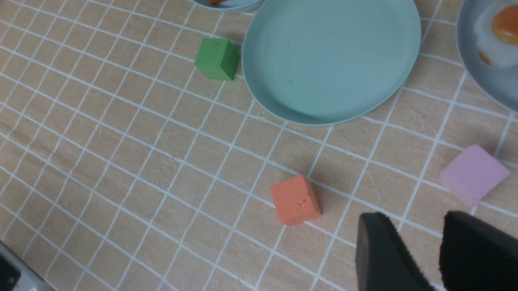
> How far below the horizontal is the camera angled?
63 degrees
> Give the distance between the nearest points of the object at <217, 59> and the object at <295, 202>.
14.8 cm
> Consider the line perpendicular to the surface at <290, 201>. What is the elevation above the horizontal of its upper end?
89 degrees
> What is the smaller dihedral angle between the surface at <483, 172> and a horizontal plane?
1 degree
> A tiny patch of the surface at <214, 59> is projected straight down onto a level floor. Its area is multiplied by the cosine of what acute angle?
1 degree
